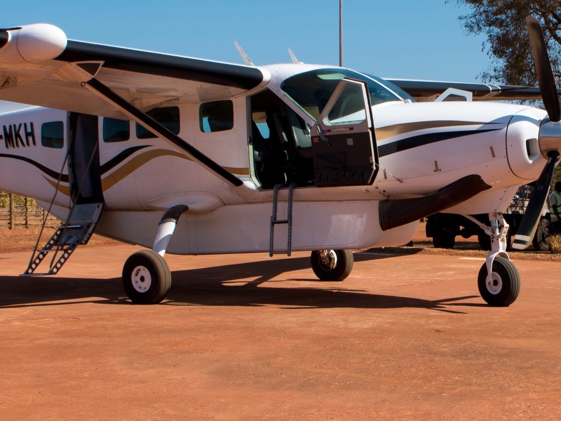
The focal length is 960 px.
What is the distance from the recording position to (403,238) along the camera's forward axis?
12555 millimetres

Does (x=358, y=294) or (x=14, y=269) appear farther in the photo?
(x=14, y=269)

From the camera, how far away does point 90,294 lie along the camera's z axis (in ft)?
44.1

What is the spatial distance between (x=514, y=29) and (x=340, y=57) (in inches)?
394

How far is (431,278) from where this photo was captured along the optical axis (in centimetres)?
1530

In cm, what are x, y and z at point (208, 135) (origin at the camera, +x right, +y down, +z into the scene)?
(-96, -100, 1282)

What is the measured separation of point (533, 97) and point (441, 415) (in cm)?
1268

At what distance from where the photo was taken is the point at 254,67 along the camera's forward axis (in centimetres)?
1228

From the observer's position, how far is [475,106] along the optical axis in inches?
467

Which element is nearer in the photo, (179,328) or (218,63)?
(179,328)

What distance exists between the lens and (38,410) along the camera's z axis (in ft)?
20.4

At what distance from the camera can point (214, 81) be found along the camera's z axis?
38.9 feet

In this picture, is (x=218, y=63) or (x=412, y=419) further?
(x=218, y=63)

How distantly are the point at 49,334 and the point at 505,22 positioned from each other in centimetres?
2480

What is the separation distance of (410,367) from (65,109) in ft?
23.8

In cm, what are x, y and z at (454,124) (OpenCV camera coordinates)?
(201, -102, 1159)

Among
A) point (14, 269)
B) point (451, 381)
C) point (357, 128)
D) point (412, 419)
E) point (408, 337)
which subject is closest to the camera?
point (412, 419)

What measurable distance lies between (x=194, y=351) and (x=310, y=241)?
3970 millimetres

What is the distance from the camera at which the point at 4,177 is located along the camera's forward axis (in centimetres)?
1529

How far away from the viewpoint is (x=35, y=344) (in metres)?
8.93

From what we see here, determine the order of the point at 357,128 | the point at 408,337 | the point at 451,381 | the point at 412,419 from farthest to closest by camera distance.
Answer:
the point at 357,128
the point at 408,337
the point at 451,381
the point at 412,419

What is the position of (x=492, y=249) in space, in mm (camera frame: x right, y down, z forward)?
(2536, 458, 12171)

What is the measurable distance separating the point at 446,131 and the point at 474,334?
9.22 feet
